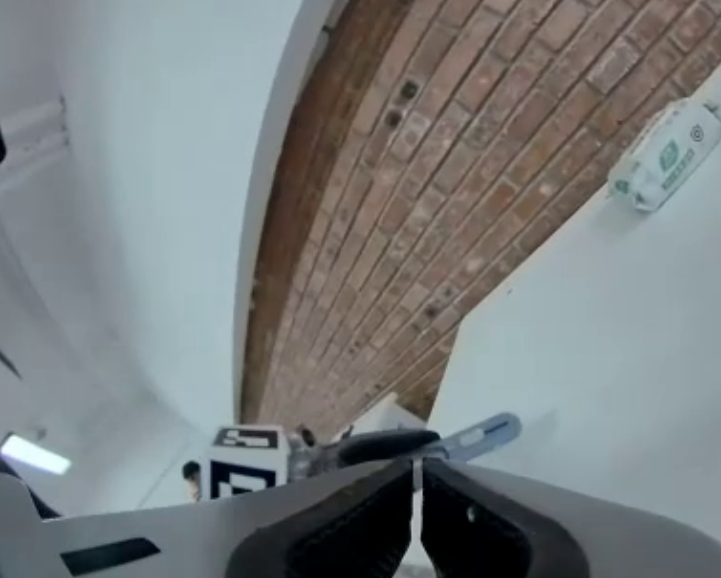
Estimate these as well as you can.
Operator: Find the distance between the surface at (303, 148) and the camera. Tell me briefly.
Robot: Around 0.728m.
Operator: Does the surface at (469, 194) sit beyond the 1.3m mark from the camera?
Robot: no
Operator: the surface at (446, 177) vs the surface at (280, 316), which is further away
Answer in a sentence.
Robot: It's the surface at (280, 316).
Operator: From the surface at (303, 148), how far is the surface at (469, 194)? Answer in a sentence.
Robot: My estimate is 0.438m.
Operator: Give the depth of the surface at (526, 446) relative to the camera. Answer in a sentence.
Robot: That's 0.242m.
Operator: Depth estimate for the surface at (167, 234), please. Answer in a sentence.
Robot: I'd estimate 1.016m.
